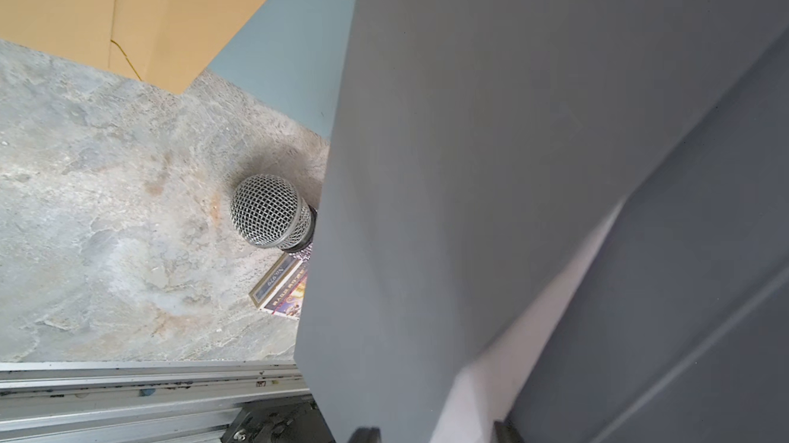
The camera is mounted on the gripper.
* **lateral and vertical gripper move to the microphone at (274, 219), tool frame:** 11 centimeters left, 4 centimeters down
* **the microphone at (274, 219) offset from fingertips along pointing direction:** 18 centimeters
